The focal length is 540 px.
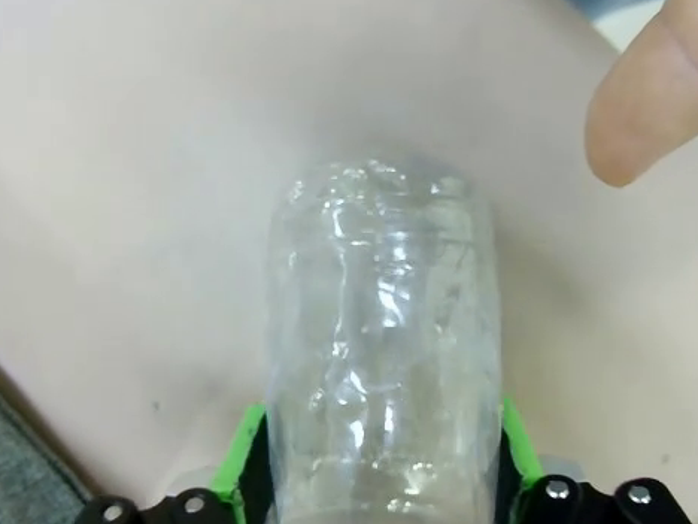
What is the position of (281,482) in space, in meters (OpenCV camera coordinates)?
(-0.017, 0.057, 0.134)

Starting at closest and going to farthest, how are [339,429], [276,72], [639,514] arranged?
[639,514], [339,429], [276,72]

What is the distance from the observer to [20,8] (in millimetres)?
173

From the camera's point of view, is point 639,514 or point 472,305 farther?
point 472,305

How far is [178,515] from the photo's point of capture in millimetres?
97

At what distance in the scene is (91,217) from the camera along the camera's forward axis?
0.582 feet

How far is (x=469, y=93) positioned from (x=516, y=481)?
0.388ft

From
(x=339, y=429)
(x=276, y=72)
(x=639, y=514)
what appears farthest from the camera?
(x=276, y=72)

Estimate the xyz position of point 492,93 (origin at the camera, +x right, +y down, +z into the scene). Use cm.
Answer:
(4.7, -5.5, 16.9)

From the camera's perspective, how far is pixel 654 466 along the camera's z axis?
17.6 centimetres

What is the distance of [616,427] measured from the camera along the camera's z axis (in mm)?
175

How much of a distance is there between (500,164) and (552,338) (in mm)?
60

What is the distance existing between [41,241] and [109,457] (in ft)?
0.28

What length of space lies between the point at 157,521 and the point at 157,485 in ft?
0.33

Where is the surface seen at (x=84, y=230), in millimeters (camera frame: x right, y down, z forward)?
(-93, -12, 178)

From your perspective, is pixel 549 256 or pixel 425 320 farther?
pixel 549 256

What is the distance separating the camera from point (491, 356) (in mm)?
140

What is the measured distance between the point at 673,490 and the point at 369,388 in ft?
0.46

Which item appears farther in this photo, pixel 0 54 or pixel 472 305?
pixel 0 54

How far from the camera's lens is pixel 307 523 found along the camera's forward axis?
134mm

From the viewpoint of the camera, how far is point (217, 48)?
0.17m

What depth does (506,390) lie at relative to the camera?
0.18 meters

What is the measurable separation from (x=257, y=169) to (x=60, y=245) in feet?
0.26
